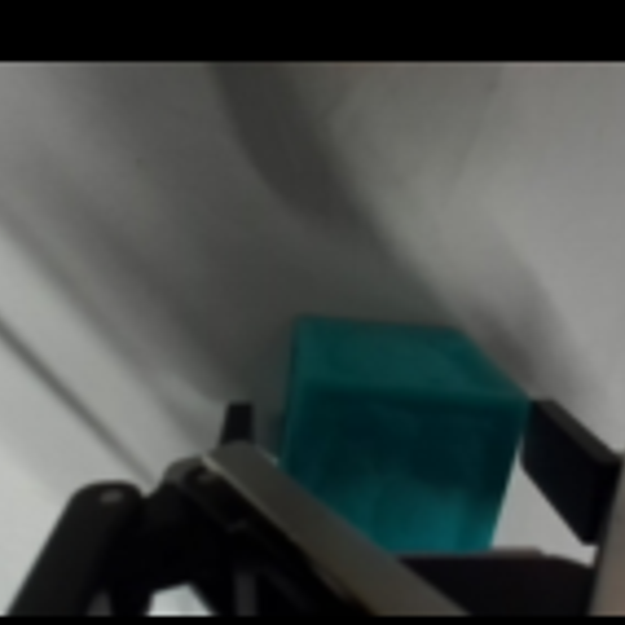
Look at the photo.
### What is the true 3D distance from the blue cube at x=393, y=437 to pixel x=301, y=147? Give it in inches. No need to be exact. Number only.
3

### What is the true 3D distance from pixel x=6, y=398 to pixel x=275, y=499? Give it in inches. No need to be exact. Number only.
5

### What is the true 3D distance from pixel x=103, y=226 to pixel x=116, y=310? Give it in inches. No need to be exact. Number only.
1

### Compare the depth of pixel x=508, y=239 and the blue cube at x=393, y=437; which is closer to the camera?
blue cube at x=393, y=437

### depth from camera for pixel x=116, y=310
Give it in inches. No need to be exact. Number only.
6

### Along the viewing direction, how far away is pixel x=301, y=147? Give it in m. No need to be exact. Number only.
0.16

